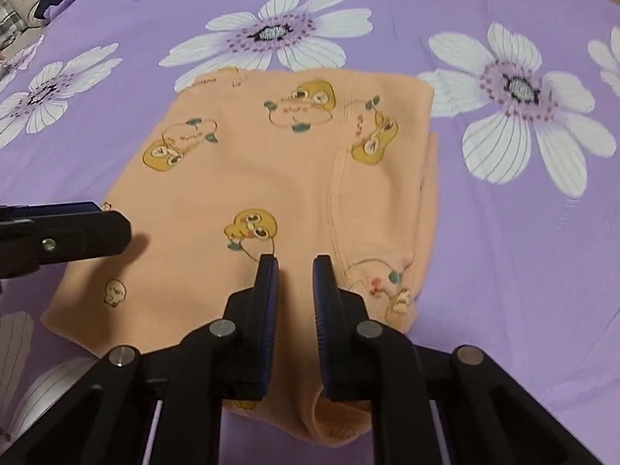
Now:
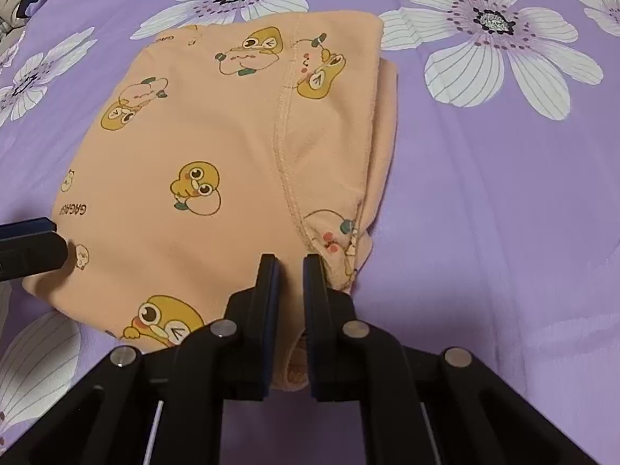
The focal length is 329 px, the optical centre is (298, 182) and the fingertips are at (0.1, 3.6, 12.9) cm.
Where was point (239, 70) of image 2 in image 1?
[293, 125]
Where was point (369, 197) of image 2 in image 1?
[417, 264]
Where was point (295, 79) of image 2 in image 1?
[350, 142]
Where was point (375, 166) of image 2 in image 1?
[421, 234]
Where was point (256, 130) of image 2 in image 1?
[311, 186]
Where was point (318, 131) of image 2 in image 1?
[370, 195]
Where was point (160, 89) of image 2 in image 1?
[208, 132]
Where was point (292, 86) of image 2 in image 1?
[346, 148]
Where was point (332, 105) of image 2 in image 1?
[383, 171]
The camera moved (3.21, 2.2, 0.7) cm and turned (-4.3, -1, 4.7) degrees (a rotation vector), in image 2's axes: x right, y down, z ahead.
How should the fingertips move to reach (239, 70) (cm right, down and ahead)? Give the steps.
Match in image 1: (293, 125)
Lens distortion: too large to triangulate
Depth by eye ≈ 18.8 cm
Right of the camera ≈ -3.6 cm
Down from the camera ≈ -6.8 cm
Offset = (right, down, depth) - fingertips = (-3.6, -6.8, 18.8) - (0.1, 3.6, 12.9) = (-3.7, -10.4, 5.9) cm
If I closed now, would that point be between the fingertips? no
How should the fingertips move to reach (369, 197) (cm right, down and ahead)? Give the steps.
Match in image 1: (417, 264)
Lens distortion: too large to triangulate
Depth by eye ≈ 14.3 cm
Right of the camera = (x - centre x) * depth / focal length = (369 - 298) * 14.3 / 329 = 3.1 cm
Down from the camera = (y - centre y) * depth / focal length = (197 - 182) * 14.3 / 329 = 0.7 cm
Offset = (right, down, depth) - fingertips = (3.1, 0.7, 14.3) - (0.1, 3.6, 12.9) = (3.0, -2.9, 1.4) cm
If I closed now, would that point be between the fingertips? no
